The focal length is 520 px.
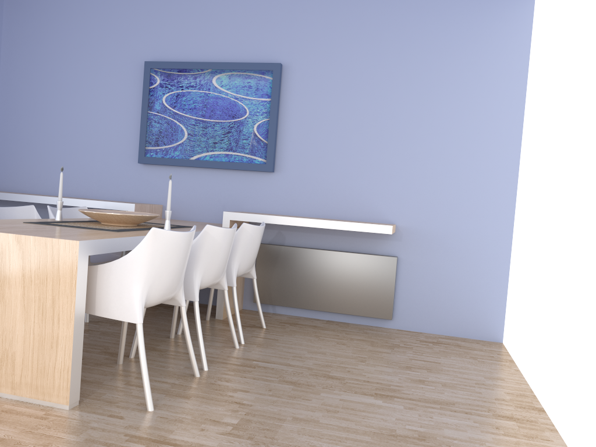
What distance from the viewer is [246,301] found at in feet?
14.6

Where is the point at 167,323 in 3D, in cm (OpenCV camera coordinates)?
(-95, 73, 375)

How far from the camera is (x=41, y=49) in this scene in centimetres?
489

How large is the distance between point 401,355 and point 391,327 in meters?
0.78

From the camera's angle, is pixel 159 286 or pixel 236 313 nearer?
pixel 159 286

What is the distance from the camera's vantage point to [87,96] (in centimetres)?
478

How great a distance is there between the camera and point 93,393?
2.37 metres

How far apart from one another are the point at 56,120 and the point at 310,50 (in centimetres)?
249

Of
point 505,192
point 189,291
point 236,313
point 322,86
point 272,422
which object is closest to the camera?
point 272,422

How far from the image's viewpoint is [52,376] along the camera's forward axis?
2.19 m

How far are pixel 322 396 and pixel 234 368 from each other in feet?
1.88

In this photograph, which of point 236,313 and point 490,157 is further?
point 490,157

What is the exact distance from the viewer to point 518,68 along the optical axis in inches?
154

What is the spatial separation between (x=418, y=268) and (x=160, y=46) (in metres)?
2.96

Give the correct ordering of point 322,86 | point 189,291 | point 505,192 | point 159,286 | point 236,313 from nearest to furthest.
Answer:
point 159,286 < point 189,291 < point 236,313 < point 505,192 < point 322,86

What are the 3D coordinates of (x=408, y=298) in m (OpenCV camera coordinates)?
(0.89, 0.60, 4.13)

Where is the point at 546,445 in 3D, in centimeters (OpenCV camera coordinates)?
(106, 95, 220)

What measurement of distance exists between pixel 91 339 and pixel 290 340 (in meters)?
1.29

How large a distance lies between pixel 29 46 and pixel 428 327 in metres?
4.47

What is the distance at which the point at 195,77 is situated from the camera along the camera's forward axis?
4.45 meters

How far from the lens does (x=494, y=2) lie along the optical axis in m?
3.94

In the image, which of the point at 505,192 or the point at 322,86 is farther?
the point at 322,86

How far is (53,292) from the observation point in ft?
7.17
